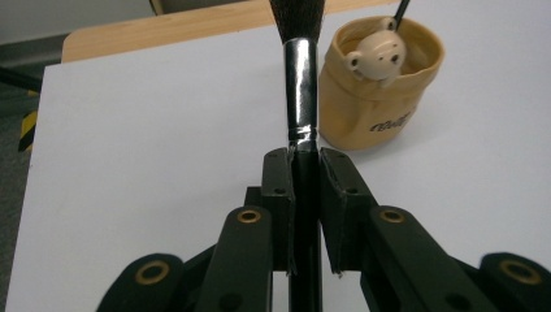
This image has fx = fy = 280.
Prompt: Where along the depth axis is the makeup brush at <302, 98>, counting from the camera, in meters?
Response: 0.092 meters

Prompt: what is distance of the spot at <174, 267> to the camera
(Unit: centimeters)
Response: 6.0 centimeters

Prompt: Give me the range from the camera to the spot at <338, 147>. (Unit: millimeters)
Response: 229 millimeters

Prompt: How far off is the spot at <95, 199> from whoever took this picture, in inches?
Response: 8.3 inches

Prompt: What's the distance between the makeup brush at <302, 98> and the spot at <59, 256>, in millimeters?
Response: 200 millimeters

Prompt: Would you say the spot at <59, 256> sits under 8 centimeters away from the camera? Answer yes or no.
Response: no

